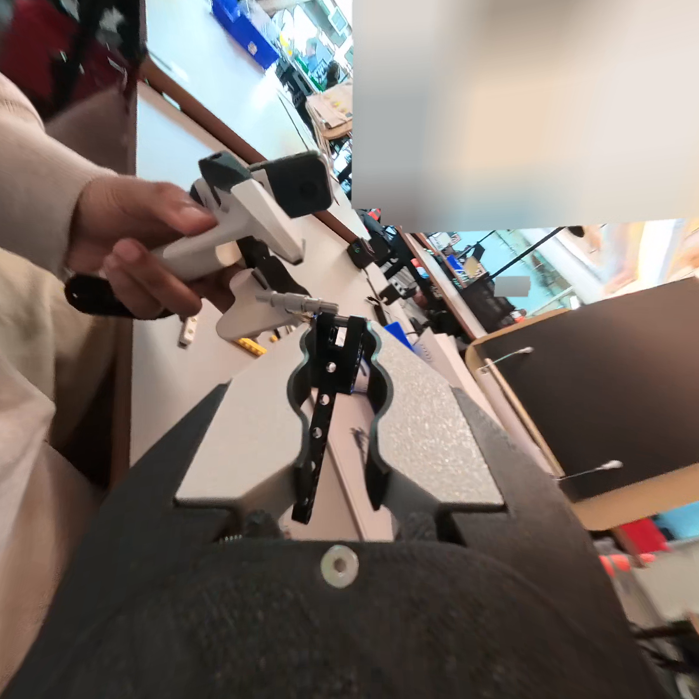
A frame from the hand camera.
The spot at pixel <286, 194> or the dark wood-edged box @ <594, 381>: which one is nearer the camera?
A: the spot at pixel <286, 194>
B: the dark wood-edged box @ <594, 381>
A
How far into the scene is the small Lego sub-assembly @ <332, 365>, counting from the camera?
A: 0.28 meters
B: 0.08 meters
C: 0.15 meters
C
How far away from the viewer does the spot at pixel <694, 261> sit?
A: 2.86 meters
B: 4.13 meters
B
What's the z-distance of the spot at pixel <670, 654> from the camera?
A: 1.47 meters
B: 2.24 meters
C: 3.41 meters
C
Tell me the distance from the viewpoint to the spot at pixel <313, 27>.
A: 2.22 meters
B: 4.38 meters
B
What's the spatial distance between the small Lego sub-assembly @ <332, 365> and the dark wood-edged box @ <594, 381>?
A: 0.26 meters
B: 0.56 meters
B
